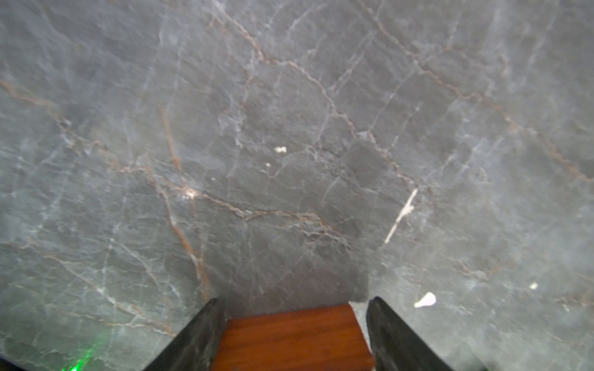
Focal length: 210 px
Query: Along the viewing direction, how far away is the brown wedge @ (x=294, y=339)? Answer in mm. Digits only.
Result: 82
Query: what depth is the surface at (x=458, y=128) at
Answer in mm. Digits only.
Result: 88
Query: distance from camera to the surface at (x=400, y=180)? Answer in mm. Digits only.
Result: 90
Query: What distance separates the brown wedge @ (x=294, y=339) from the surface at (x=458, y=128)? Answer in mm. Digits only.
Result: 104
Query: Find the distance between the surface at (x=433, y=150) and the surface at (x=70, y=355). Answer in mm. Digits only.
Result: 185
Query: Depth reading at the surface at (x=68, y=301)? Answer in mm. Digits only.
Result: 90
Query: the depth at the surface at (x=433, y=150)? Answer in mm. Digits only.
Result: 89
Query: Estimate how far from the lens the surface at (x=70, y=355) is. Answer in mm. Digits only.
Result: 95
